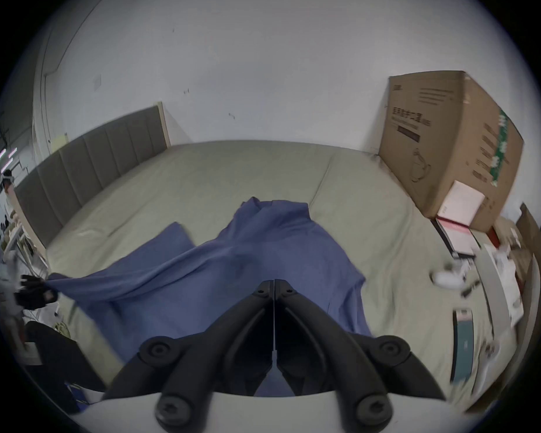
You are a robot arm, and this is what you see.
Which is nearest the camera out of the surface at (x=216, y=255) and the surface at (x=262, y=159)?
the surface at (x=216, y=255)

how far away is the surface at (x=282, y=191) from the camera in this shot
around 48.2 cm

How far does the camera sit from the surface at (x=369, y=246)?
around 31.6 cm

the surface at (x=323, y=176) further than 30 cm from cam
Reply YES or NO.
YES

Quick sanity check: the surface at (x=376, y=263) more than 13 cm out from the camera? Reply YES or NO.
YES

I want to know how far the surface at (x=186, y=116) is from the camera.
around 94.1 cm

